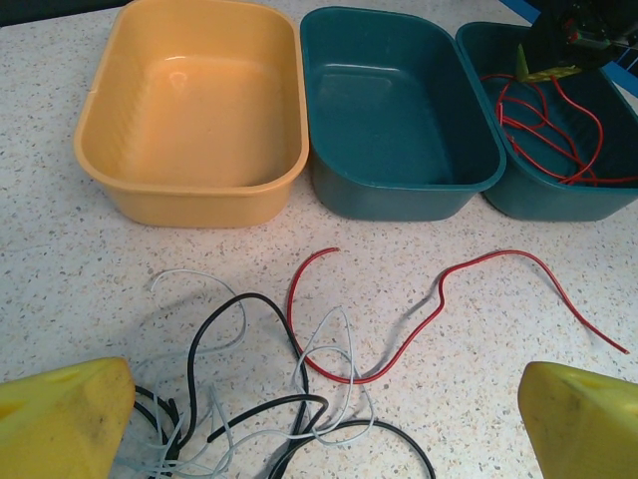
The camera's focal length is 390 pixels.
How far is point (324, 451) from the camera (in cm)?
24.4
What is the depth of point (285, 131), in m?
0.377
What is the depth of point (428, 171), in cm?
38.4
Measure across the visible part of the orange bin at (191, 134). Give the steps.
Real size ≈ 16.3 cm
Opposite edges: (81, 113), (306, 113)
Size in pixels = 306 - 81 = 225 px
